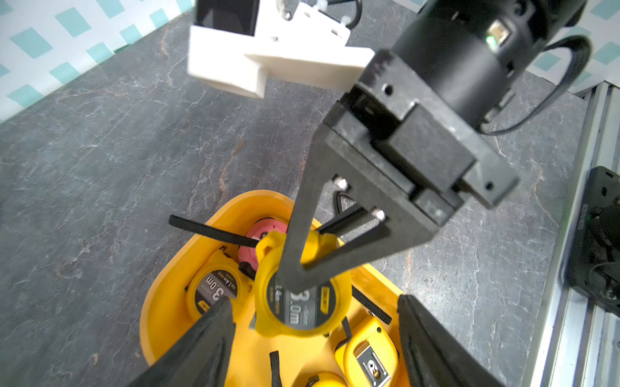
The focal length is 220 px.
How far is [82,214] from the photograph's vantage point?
0.865 ft

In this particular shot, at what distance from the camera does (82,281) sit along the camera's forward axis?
238 mm

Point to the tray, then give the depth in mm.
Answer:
(157, 318), 181 mm

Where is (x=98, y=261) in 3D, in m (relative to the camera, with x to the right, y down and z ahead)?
(-0.243, 0.080, 0.246)

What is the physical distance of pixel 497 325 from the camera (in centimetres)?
24.6

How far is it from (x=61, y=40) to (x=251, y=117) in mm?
309

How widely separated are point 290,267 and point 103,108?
397 mm

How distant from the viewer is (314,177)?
0.299ft

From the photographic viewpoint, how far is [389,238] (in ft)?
0.31

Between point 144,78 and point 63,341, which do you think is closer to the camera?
point 63,341

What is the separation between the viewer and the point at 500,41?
8.2 cm

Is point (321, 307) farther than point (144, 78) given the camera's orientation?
No

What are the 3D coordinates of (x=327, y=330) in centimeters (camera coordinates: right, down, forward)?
(0.8, 7.8, 12.5)

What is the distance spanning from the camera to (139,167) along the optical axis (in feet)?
0.96

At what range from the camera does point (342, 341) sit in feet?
0.70

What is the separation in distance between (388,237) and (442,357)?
1.61 inches

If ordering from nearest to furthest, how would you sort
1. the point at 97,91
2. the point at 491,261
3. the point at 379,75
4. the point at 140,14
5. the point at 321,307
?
1. the point at 379,75
2. the point at 321,307
3. the point at 491,261
4. the point at 97,91
5. the point at 140,14

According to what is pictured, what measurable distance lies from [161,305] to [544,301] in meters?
0.41
